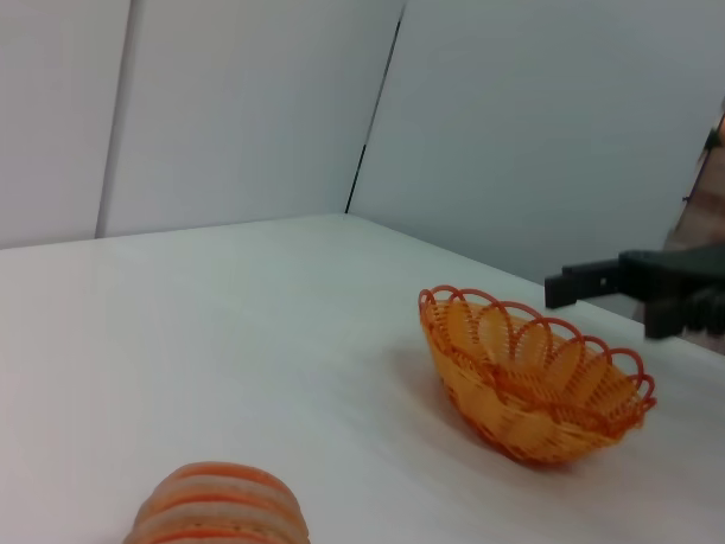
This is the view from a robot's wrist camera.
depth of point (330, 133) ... 81 centimetres
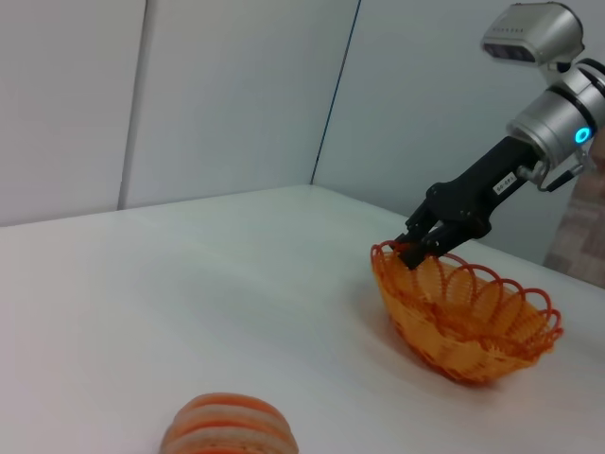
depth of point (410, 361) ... 41 centimetres
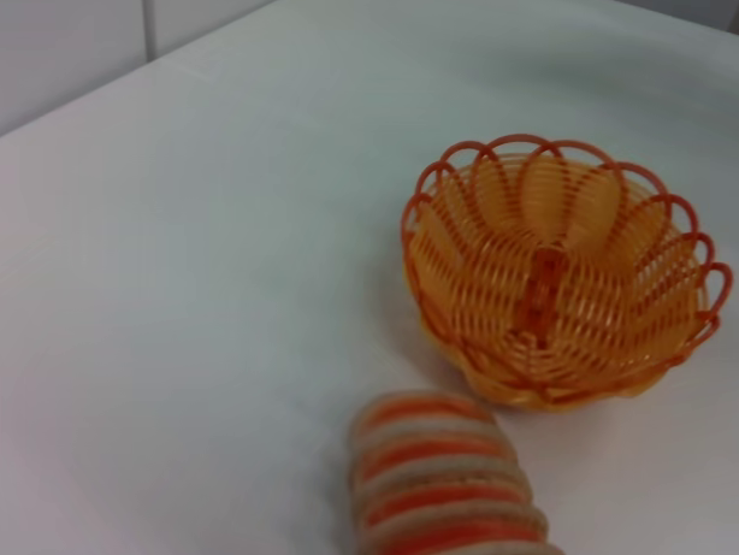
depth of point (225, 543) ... 24 centimetres
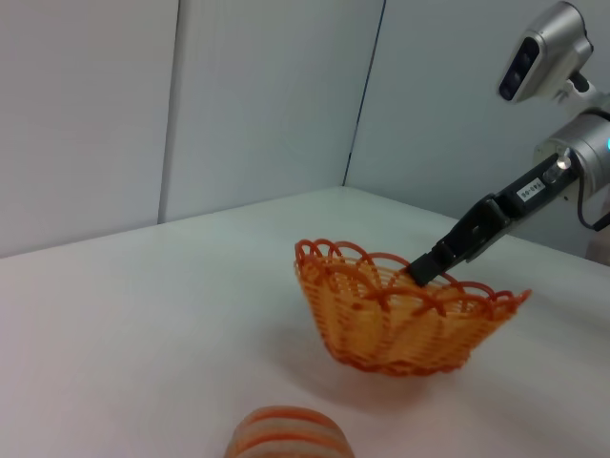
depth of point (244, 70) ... 63 centimetres
